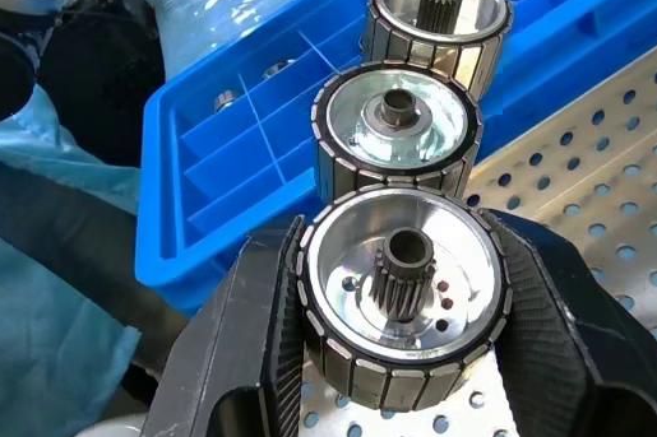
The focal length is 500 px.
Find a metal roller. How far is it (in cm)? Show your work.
Position in the image: (398, 306)
Edges: (387, 187), (423, 408)
Apparent size = sqrt((423 - 387)^2 + (408 - 187)^2) = 224 px
True size ≈ 3.9 cm
Depth = focal length * true size / apparent size = 500 * 3.9 / 224 = 8.7 cm
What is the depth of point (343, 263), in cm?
8.9
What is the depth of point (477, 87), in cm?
12.9
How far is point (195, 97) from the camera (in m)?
0.389
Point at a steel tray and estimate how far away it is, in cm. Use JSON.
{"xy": [647, 226], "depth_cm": 18.1}
